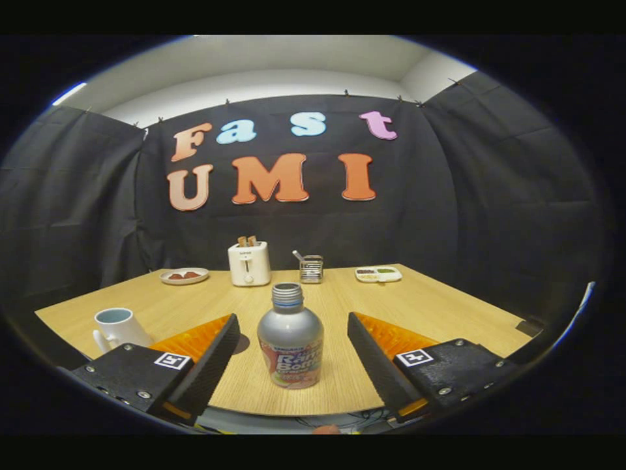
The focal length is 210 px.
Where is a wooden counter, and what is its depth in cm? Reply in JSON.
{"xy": [437, 307], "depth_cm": 37.2}
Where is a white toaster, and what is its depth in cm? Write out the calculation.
Pixel: (249, 264)
Endpoints: (230, 267), (269, 262)
Span in pixels = sqrt((269 - 230)^2 + (267 - 262)^2) = 39 px
Actual span ≈ 13.6 cm
Depth = focal length * actual span / span in pixels = 210 * 13.6 / 39 = 73.2 cm
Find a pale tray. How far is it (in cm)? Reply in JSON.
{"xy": [378, 274], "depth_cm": 68.4}
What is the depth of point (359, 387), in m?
0.185
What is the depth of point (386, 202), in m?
0.890
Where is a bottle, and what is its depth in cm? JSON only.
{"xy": [290, 336], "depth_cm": 18.1}
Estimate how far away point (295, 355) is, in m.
0.183
